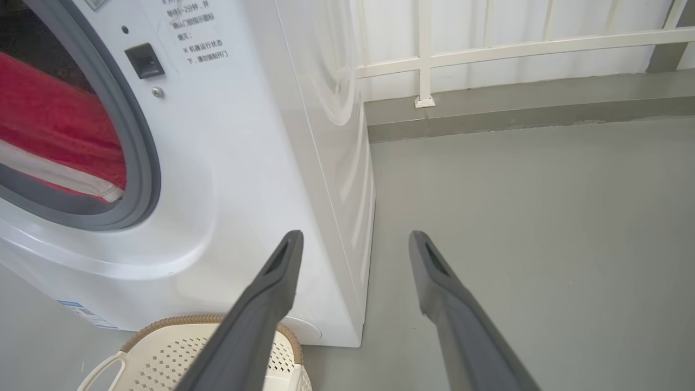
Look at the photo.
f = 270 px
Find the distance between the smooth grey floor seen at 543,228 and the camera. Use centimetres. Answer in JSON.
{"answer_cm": 54.6}

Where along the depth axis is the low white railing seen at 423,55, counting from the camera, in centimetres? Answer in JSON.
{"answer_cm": 85.6}

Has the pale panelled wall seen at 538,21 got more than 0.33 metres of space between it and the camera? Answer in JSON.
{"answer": true}

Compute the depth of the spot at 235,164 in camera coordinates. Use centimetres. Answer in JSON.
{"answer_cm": 20.7}

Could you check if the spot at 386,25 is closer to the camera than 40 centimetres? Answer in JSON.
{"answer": false}

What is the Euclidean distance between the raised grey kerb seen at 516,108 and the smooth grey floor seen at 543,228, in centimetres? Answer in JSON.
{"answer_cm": 47.6}

